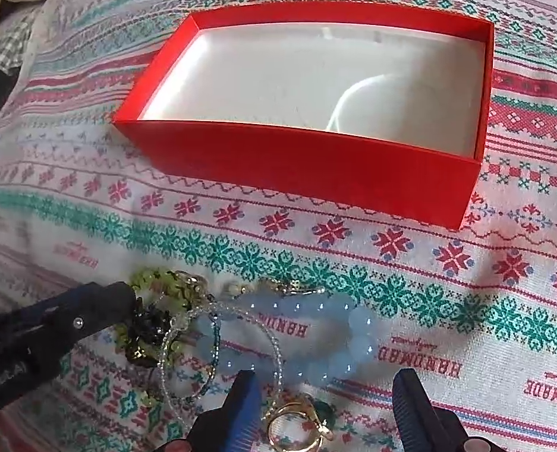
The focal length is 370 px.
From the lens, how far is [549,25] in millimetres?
189

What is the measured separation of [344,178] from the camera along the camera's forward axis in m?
0.154

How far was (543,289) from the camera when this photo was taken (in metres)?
0.125

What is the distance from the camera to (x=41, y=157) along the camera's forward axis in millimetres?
256

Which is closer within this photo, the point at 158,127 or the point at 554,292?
the point at 554,292

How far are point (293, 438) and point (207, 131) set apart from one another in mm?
139

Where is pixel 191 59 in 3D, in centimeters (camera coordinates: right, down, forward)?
(-5.5, -10.3, 20.5)

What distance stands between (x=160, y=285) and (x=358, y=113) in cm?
13.2

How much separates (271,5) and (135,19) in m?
0.202

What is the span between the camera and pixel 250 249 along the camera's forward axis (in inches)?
7.01

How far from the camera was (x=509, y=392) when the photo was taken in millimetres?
113

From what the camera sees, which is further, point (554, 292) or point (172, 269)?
point (172, 269)

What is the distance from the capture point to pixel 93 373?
176 millimetres

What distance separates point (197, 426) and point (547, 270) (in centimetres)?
14.9

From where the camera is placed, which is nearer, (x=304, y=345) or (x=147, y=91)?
(x=304, y=345)

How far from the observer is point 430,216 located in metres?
0.154

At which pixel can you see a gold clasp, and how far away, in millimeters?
(297, 430), 139 millimeters

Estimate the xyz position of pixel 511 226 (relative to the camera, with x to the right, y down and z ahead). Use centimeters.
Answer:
(10.8, -0.4, 14.7)

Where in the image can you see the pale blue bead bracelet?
(327, 338)

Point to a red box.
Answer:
[303, 166]
